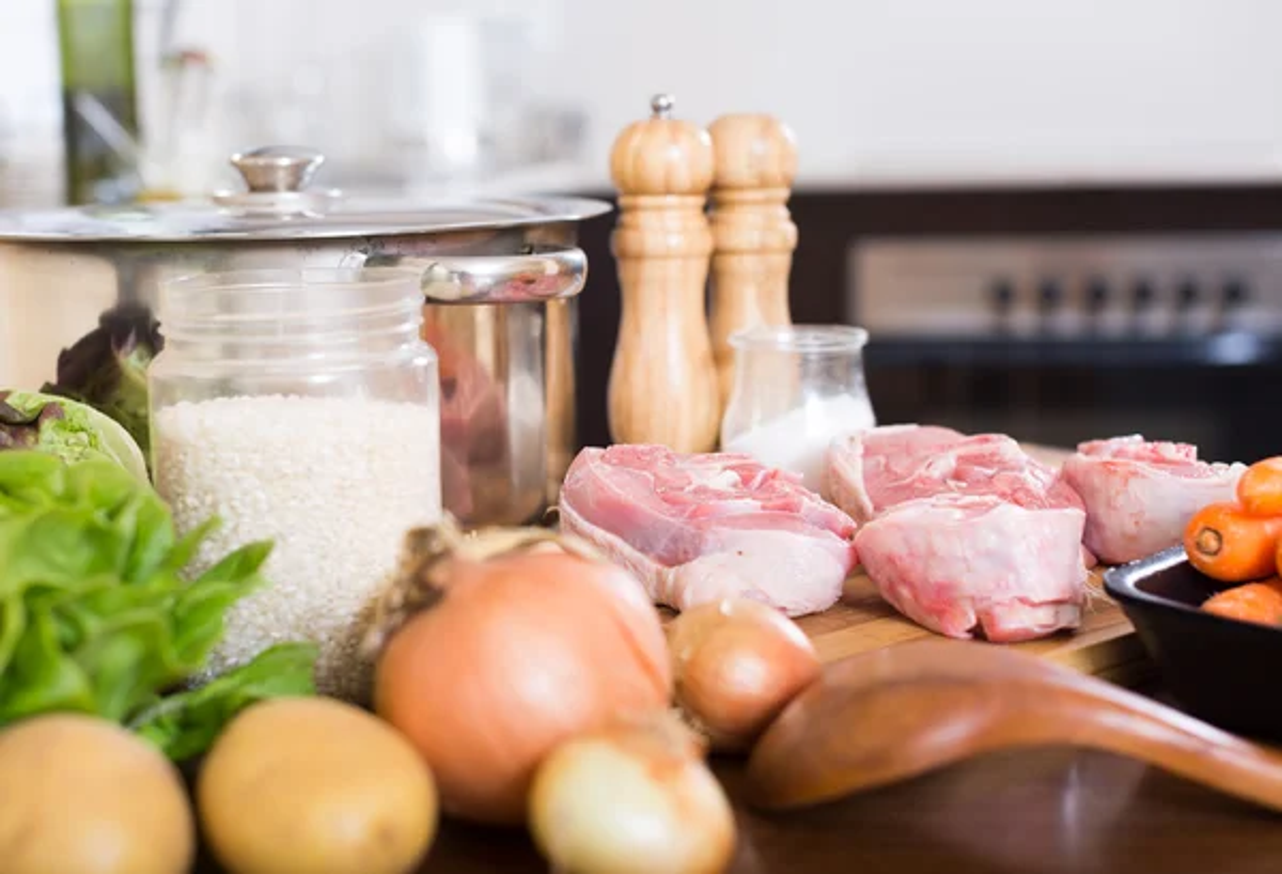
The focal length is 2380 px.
Of the wooden pepper mill near (661, 287) and the brown onion near (511, 661), the more remote from the camera is the wooden pepper mill.
The raw meat piece near (710, 526) is at a depth of 95.3 cm.
The wooden pepper mill near (661, 287) and point (774, 231) are 7.1 cm apart.
Of the pair point (774, 231) and point (571, 625), the one farther out is point (774, 231).
The estimated depth of the glass jar of rice from the camera is 83.5 cm.
The range from the camera to point (233, 486) is 83.6 cm.
